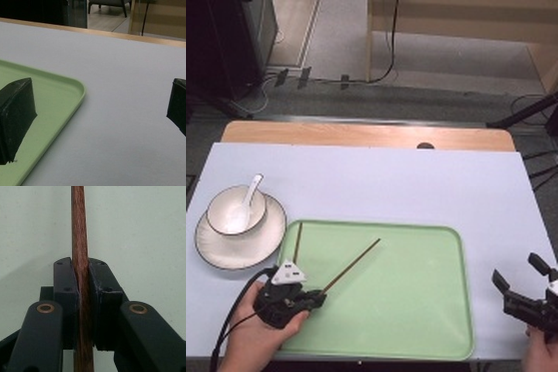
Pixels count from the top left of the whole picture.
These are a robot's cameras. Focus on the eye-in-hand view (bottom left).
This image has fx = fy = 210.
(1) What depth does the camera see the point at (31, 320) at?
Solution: 6.4 centimetres
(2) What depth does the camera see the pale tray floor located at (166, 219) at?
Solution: 16.6 centimetres
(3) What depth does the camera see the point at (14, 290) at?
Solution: 10.8 centimetres
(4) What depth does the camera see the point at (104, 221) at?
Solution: 14.4 centimetres
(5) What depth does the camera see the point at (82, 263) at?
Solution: 9.8 centimetres
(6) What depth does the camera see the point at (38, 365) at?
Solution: 4.9 centimetres
